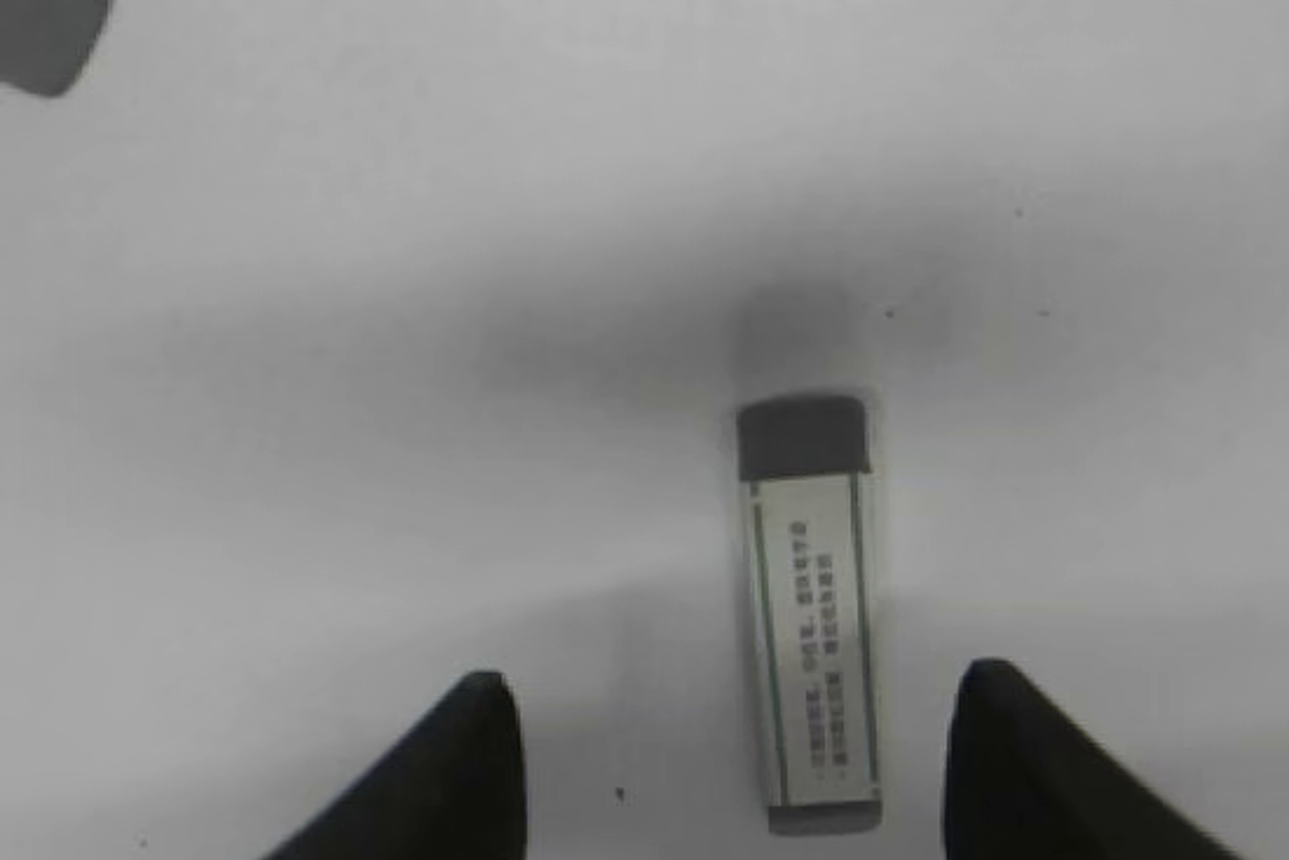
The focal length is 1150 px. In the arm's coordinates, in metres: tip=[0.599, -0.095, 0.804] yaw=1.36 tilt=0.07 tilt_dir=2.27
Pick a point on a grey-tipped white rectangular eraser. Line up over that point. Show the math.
Grey-tipped white rectangular eraser: pixel (814, 619)
Where the gripper would land: (726, 608)
Offset right in the image: about 0.011 m
Offset up in the image: about 0.003 m
Image right, in the arm's axes = (cos(yaw), sin(yaw)) = (cos(1.36), sin(1.36)) = (0.209, 0.978)
Image up, in the arm's axes = (-sin(yaw), cos(yaw)) = (-0.978, 0.209)
Move = offset right * image right + offset up * image up = 0.011 * (0.209, 0.978) + 0.003 * (-0.978, 0.209) = (-0.001, 0.011) m
Target = tip + move = (0.599, -0.095) + (-0.001, 0.011) = (0.598, -0.084) m
Distance to move = sqrt((-0.001)^2 + 0.011^2) = 0.011 m
Lined up before the move (within 0.02 m)? 0.011 < 0.02, so yes
